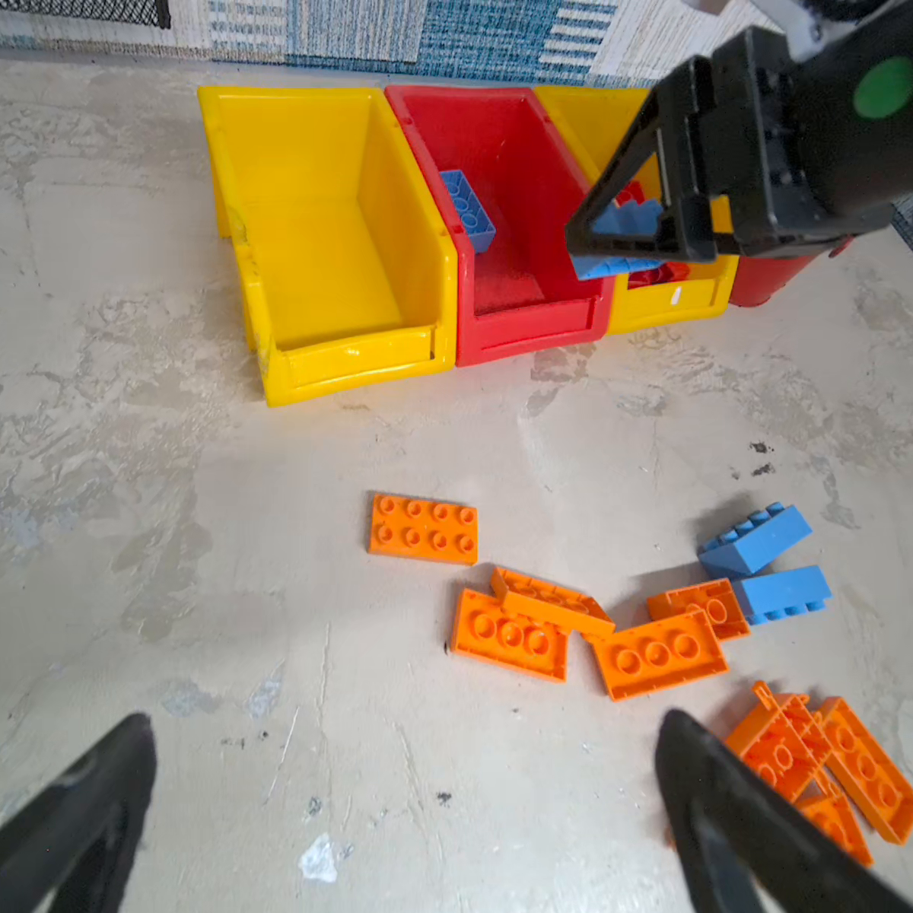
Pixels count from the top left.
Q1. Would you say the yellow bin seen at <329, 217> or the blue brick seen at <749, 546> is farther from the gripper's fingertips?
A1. yellow bin

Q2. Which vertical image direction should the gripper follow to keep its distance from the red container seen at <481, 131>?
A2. down

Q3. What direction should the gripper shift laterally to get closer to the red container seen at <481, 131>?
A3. right

